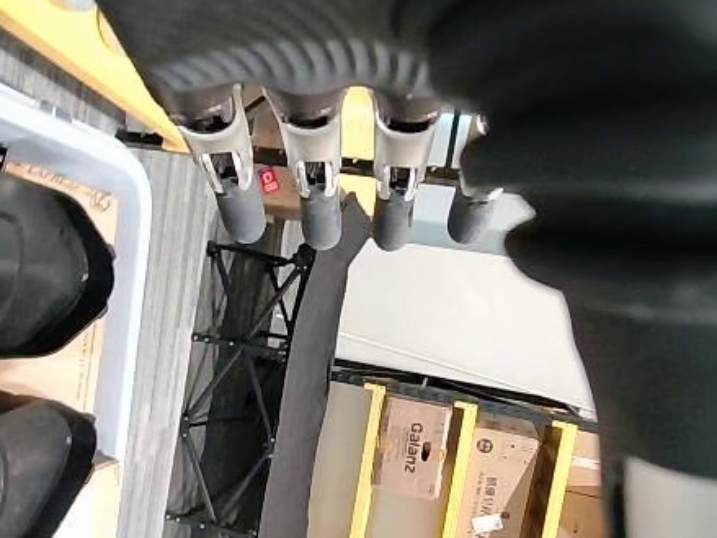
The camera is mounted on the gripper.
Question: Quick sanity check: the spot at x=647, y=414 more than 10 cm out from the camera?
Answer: No.

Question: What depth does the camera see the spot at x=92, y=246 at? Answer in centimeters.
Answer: About 39.3 cm.

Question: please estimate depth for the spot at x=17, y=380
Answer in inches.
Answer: About 14.4 in.

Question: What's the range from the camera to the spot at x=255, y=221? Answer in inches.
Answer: About 6.6 in.

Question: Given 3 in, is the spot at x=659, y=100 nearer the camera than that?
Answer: Yes.

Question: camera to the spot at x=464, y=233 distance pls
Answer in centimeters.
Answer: About 16.8 cm.

